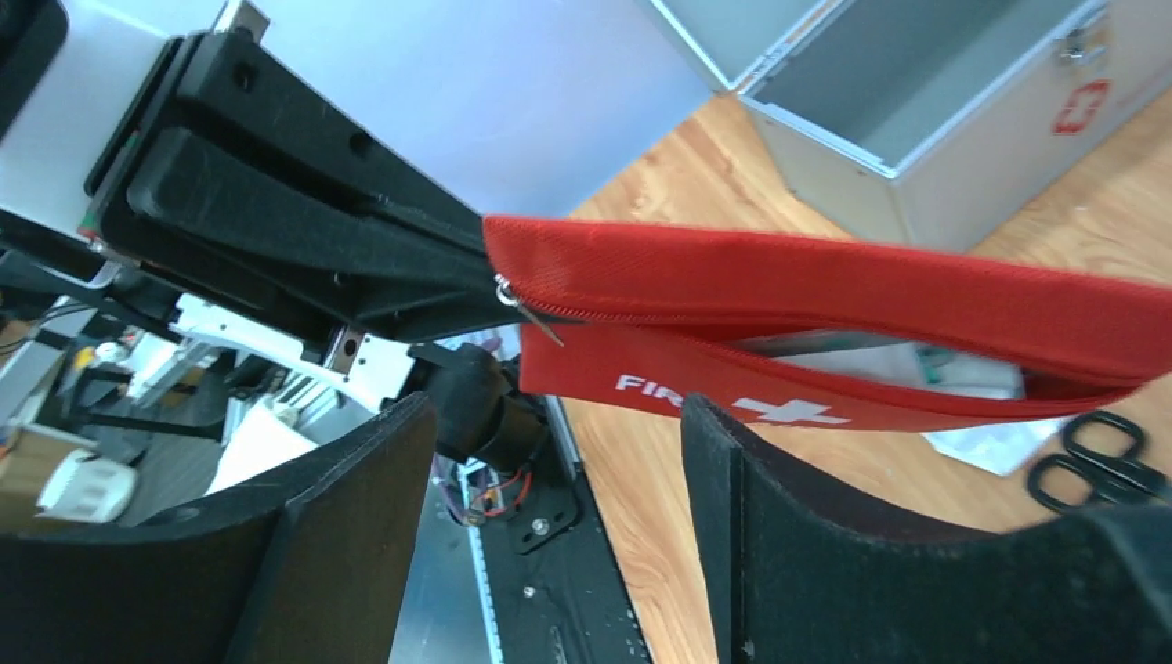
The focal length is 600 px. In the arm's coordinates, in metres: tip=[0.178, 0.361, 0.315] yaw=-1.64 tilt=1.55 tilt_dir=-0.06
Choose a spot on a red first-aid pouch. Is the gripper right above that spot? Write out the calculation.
Red first-aid pouch: at (669, 291)
Spot straight below the gripper: (847, 631)
Offset right in the image ≈ 0.035 m (measured in the arm's xy plane; from this camera angle, the point appears left of the landing spot)
Offset up in the image ≈ 0.019 m
Image right, in the arm's axes = (cos(yaw), sin(yaw)) = (cos(-1.64), sin(-1.64)) = (-0.069, -0.998)
Image up, in the arm's axes = (-sin(yaw), cos(yaw)) = (0.998, -0.069)
Move = offset right × image right + offset up × image up = 0.035 × (-0.069, -0.998) + 0.019 × (0.998, -0.069) = (0.017, -0.036) m
Target = tip + move = (0.178, 0.361) + (0.017, -0.036) = (0.195, 0.325) m
Distance to move = √(0.017² + (-0.036)²) = 0.040 m
Lined up (within 0.02 m)? 0.040 ≥ 0.02, so no
